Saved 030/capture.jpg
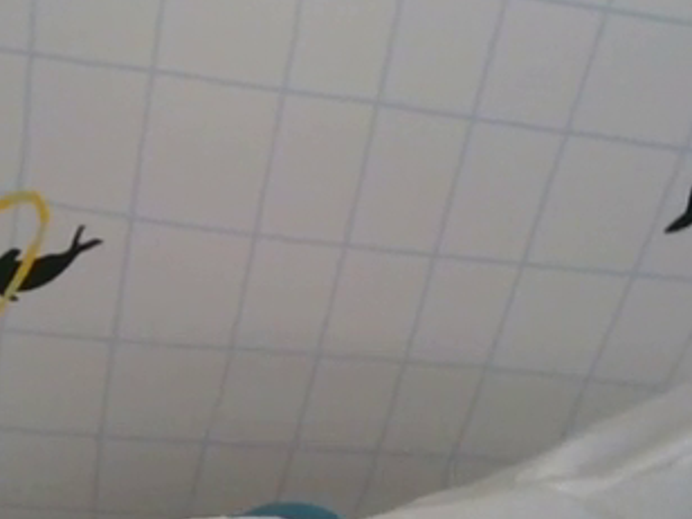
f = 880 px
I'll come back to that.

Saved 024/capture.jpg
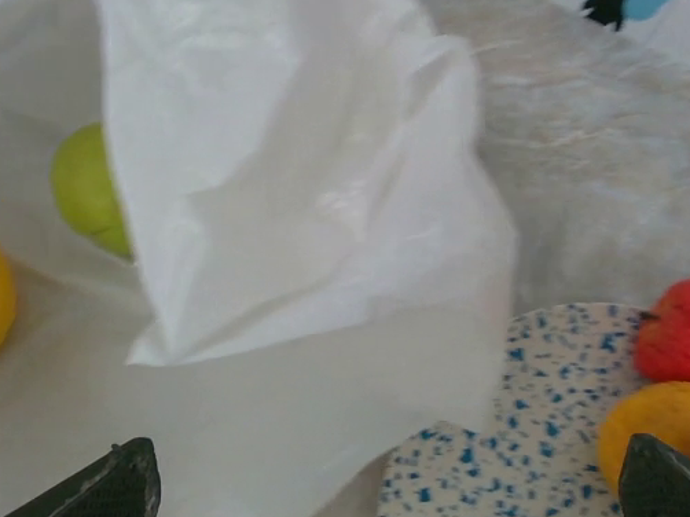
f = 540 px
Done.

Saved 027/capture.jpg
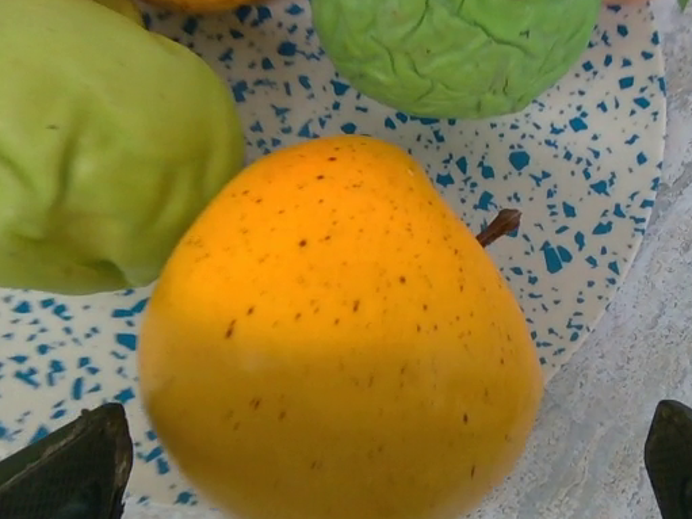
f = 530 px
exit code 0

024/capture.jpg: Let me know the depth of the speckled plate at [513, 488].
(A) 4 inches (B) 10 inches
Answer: B
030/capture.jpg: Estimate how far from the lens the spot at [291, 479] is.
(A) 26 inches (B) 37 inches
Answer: A
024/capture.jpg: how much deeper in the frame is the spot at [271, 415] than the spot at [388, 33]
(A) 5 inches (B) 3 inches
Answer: B
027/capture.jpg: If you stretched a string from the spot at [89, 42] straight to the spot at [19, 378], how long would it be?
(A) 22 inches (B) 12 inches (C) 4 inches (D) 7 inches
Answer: C
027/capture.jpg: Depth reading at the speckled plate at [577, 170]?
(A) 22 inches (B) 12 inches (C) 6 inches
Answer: C
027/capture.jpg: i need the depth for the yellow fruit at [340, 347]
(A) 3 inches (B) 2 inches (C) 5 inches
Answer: A
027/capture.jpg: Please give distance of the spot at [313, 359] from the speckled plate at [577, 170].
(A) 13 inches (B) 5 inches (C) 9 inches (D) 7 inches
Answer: B
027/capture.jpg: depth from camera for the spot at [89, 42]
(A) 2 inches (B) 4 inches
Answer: B
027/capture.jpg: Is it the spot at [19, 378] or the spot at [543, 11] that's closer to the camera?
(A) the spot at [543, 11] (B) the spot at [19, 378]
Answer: A
